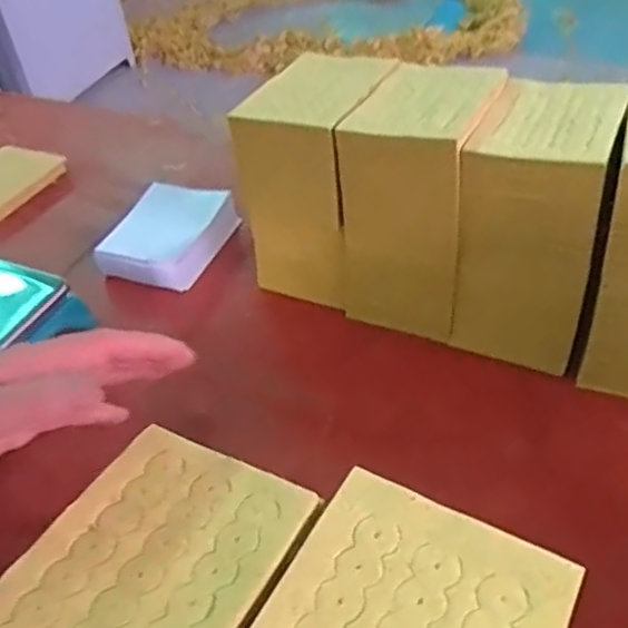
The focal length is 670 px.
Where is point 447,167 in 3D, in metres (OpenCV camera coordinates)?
(0.118, -0.130, 0.595)

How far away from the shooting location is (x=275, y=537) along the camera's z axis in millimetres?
327

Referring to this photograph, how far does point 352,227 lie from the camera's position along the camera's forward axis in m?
0.690

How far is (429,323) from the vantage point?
0.693m

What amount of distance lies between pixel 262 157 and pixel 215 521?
42.1 cm

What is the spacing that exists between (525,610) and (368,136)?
0.436 metres

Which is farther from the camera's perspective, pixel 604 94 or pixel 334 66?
pixel 334 66

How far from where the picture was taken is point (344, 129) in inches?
24.67

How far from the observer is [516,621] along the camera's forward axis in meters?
0.288

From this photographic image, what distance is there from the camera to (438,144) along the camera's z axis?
586mm

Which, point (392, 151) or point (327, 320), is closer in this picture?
point (392, 151)

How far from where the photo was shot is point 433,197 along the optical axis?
2.032 feet

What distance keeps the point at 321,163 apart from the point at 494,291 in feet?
0.684

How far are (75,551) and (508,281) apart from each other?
0.450m

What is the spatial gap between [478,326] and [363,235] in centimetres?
14.8

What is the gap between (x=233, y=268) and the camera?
0.831m

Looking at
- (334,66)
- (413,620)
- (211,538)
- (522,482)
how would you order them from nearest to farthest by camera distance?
(413,620) → (211,538) → (522,482) → (334,66)

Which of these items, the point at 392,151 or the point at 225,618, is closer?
the point at 225,618

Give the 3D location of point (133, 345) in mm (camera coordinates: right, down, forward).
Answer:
(-98, 17, 363)

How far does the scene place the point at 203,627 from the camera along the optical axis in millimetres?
298

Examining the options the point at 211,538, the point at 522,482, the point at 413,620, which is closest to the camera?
the point at 413,620

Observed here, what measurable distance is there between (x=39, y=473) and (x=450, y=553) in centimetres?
43.6

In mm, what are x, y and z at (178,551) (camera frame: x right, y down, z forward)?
(-66, 115, 327)
